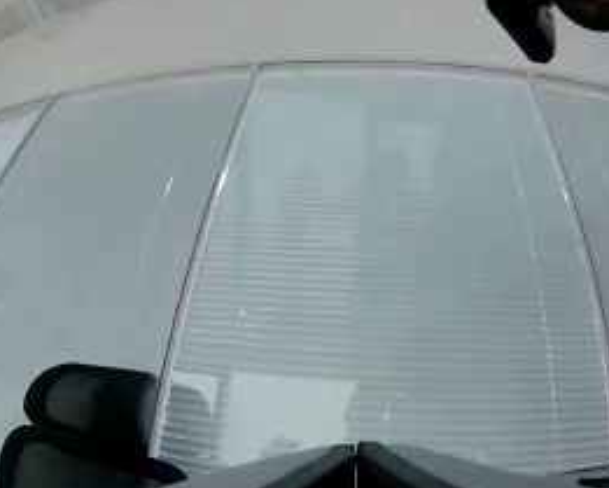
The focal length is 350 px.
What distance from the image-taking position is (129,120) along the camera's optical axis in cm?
135.4

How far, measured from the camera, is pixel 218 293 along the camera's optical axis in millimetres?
900

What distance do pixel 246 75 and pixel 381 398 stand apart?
1.284 metres

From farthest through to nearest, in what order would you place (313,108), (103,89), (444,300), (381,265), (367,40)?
(103,89)
(367,40)
(313,108)
(381,265)
(444,300)

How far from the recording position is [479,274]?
2.686ft

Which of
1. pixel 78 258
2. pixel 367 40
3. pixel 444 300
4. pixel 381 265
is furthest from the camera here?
pixel 367 40

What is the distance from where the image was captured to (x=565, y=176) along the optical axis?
0.938 meters

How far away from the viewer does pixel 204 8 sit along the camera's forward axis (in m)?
1.808

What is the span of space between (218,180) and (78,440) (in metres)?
0.788

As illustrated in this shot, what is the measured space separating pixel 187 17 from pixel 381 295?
1.863 meters

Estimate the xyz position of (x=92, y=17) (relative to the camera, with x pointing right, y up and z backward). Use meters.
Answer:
(-1.506, 1.586, -2.126)

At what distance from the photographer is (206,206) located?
104.8cm

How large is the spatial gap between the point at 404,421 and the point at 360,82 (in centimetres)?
115.2

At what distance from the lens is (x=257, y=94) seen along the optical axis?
130.0 centimetres

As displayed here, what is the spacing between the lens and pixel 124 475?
1.888ft

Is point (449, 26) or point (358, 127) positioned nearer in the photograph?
point (358, 127)

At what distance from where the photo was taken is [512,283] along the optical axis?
0.793 metres

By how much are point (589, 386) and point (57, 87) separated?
8.290ft

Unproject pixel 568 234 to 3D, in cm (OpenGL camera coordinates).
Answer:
(74.6, 4.2, -83.8)

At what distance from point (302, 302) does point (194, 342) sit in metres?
0.284

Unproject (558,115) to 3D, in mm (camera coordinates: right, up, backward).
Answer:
(923, 505, -1078)

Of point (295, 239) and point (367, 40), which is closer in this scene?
point (295, 239)

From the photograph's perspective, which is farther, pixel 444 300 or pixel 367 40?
pixel 367 40
